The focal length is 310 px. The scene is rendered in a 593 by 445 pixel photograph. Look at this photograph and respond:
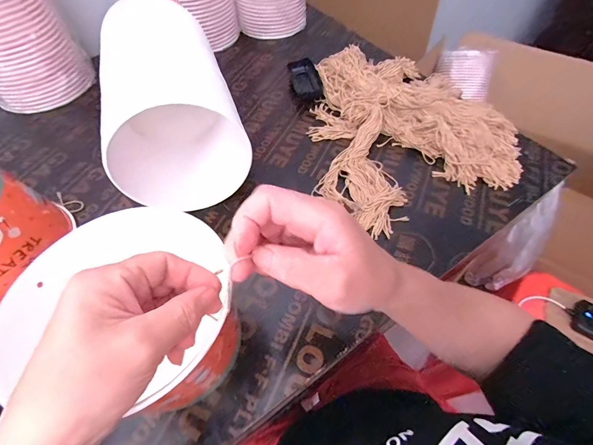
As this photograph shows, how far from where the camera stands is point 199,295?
207 mm

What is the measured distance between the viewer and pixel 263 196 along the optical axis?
0.629ft

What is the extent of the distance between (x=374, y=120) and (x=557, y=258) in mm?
631

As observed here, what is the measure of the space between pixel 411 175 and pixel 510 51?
3.100 feet

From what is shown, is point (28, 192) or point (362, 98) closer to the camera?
point (28, 192)

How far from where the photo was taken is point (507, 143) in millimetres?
476

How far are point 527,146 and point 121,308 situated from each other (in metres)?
0.592

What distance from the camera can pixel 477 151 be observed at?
464 millimetres

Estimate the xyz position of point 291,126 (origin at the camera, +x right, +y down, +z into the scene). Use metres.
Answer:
(-0.009, -0.171, 0.558)

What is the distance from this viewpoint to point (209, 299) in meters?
0.213

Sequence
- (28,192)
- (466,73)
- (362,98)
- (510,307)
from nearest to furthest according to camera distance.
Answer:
(510,307), (28,192), (362,98), (466,73)

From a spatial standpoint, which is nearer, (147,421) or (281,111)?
(147,421)

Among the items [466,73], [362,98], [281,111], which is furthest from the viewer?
[466,73]

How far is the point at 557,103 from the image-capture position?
0.955 meters

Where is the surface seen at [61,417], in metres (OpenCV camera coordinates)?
(-0.108, 0.089, 0.151)

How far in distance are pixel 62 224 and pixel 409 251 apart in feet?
1.508

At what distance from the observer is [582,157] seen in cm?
106.2

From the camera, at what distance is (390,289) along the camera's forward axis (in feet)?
0.683

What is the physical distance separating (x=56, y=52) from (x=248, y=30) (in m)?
0.378

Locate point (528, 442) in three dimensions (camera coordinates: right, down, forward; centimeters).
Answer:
(15.3, 14.5, 19.8)

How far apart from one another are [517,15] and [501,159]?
768mm

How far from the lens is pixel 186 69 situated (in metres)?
0.435

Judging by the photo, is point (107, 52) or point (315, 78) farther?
point (315, 78)
